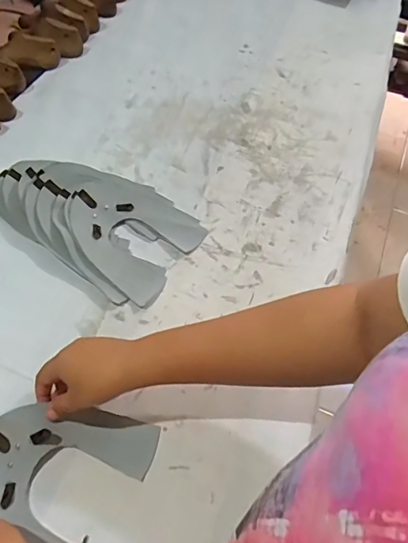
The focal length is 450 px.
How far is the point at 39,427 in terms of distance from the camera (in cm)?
45.8

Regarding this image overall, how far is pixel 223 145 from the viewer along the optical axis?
70.7cm

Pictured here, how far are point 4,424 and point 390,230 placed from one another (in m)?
1.437

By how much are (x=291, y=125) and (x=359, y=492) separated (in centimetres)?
63.6

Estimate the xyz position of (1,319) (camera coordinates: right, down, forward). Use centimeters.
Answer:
(-23.7, 5.5, 53.0)

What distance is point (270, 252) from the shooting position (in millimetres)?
605

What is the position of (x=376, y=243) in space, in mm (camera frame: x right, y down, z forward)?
(591, -100, 1576)

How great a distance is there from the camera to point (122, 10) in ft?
2.972

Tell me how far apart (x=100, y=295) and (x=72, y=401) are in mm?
150

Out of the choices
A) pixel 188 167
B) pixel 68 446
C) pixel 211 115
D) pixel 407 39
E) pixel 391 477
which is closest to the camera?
pixel 391 477

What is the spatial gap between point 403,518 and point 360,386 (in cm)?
6.7

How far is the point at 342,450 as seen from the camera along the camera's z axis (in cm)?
23.6

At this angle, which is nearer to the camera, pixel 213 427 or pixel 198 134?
pixel 213 427

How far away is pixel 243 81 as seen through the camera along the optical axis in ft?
2.591

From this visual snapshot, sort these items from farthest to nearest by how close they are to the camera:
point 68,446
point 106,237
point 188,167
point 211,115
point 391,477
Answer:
point 211,115
point 188,167
point 106,237
point 68,446
point 391,477

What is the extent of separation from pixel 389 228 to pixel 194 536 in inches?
54.32

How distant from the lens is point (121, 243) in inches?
23.23

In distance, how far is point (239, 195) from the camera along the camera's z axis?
2.147 feet

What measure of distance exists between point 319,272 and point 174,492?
1.004 ft

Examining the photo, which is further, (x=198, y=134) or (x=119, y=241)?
(x=198, y=134)

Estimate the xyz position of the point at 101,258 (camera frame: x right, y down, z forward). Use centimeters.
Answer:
(-12.9, -1.7, 56.4)

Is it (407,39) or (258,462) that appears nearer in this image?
(258,462)

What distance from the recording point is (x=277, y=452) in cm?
48.0
